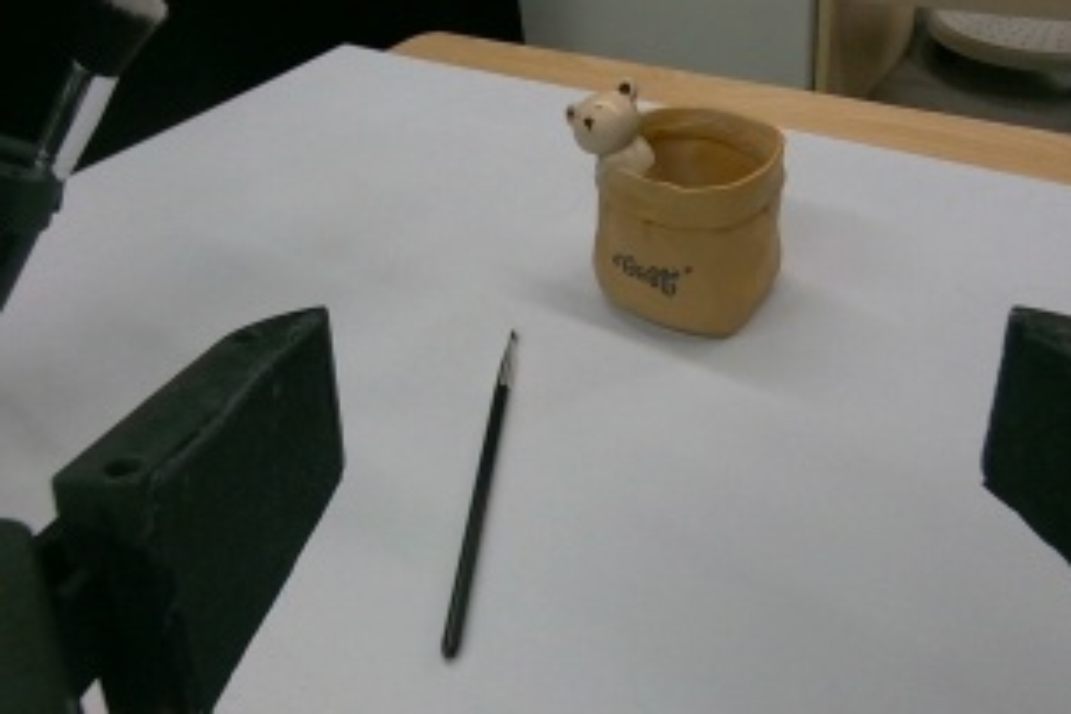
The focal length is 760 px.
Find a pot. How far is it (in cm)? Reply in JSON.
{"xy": [687, 218], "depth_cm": 29.3}
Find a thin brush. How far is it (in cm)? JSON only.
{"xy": [477, 488], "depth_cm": 27.9}
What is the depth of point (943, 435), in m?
0.276
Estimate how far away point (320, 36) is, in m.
1.526
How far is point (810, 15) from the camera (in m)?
1.502
